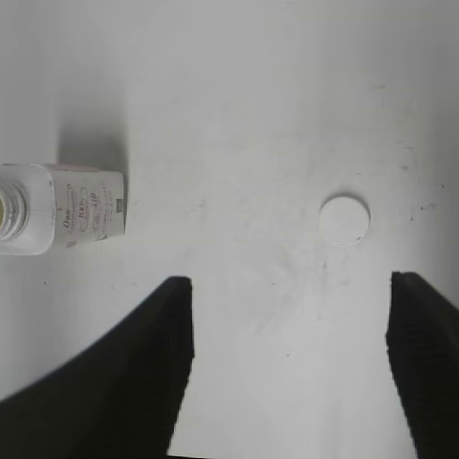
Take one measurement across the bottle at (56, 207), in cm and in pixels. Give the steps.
True size ≈ 5.1 cm
Opposite edges: (56, 165), (56, 245)
Size in the image = 245 - 165 = 80 px
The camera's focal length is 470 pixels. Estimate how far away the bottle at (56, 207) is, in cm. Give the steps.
Depth = focal length × true size / size in the image = 470 × 5.1 / 80 = 30.0 cm
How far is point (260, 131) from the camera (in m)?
0.363
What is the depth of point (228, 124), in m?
0.365
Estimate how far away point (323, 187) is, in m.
0.361
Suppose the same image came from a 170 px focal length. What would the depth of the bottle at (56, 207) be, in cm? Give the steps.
Depth = focal length × true size / size in the image = 170 × 5.1 / 80 = 10.8 cm
